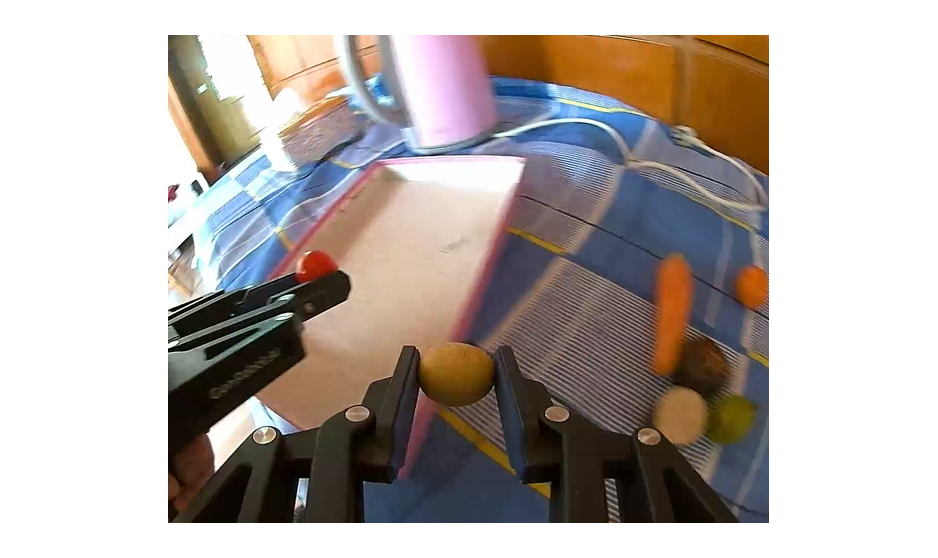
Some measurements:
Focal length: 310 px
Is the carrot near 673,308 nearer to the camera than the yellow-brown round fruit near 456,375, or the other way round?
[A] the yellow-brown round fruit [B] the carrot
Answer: A
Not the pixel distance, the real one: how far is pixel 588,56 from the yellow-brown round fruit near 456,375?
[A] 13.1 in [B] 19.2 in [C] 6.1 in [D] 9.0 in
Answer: B
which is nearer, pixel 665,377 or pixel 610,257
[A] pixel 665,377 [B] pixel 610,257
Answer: A
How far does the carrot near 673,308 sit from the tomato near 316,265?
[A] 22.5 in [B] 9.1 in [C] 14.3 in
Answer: B
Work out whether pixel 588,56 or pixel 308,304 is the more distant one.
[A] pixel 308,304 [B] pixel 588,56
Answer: B
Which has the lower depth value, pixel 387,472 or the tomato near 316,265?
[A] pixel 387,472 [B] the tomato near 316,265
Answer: A
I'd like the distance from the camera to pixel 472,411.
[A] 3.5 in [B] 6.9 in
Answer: B
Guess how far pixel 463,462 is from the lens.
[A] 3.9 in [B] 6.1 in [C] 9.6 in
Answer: B
